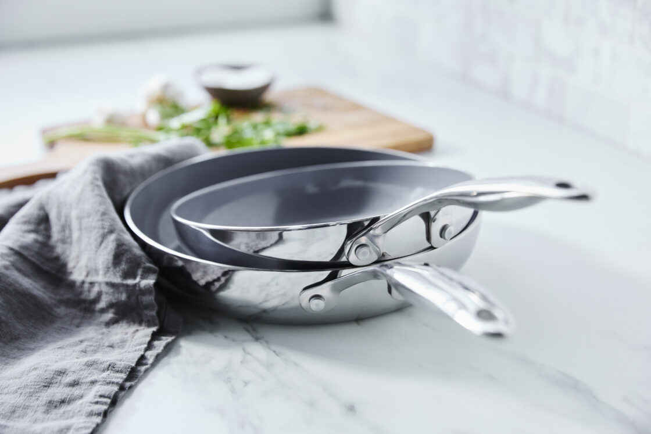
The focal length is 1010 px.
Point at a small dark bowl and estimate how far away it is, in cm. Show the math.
Pixel: (233, 93)
Edge pixels: (195, 76), (261, 96)
Apparent size = sqrt((261 - 195)^2 + (96 - 76)^2) = 69 px
True size ≈ 8.6 cm
Distance from the camera = focal length * true size / apparent size = 1010 * 8.6 / 69 = 125.9 cm
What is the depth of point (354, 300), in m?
0.662
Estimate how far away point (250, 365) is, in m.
0.656
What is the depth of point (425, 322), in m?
0.694
